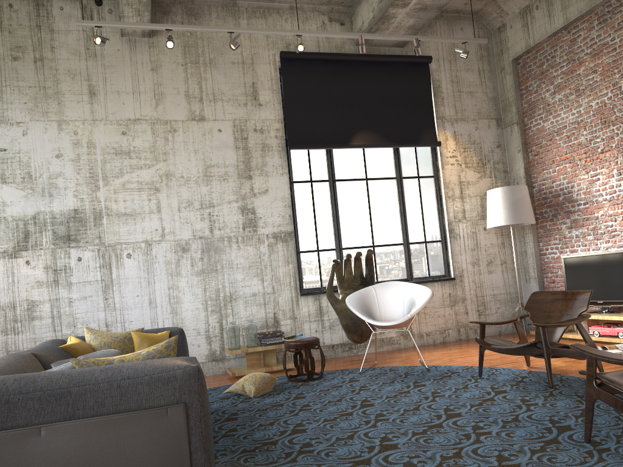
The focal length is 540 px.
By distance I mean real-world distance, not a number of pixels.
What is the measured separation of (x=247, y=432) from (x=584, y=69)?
21.6 ft

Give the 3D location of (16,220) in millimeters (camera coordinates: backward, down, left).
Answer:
(-6741, -381, 3692)

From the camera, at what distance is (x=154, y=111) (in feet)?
24.1

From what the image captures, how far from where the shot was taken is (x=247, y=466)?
11.2 feet

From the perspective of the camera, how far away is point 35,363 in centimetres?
330

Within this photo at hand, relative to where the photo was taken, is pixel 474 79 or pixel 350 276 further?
pixel 474 79

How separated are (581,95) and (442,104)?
203 cm

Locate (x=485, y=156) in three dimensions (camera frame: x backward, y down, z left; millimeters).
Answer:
(-8802, -1540, -2835)

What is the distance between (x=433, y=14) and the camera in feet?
24.7

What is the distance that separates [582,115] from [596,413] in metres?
5.08

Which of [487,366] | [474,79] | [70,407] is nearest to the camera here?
[70,407]

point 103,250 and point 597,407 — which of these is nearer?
point 597,407

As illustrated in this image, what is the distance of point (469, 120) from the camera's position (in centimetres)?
878

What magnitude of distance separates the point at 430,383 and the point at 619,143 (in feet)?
13.8

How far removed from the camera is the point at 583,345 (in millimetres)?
3324

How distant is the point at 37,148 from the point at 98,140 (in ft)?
2.43

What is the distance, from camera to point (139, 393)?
2.28 metres

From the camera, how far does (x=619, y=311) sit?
278 inches

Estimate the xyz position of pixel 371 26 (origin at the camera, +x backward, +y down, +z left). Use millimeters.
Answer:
(-7698, -3206, -856)

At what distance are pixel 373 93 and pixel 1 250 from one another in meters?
5.60

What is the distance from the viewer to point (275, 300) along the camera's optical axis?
7.60 metres

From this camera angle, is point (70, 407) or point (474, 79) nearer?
point (70, 407)

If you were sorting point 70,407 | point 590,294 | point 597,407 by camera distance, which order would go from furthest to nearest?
1. point 590,294
2. point 597,407
3. point 70,407
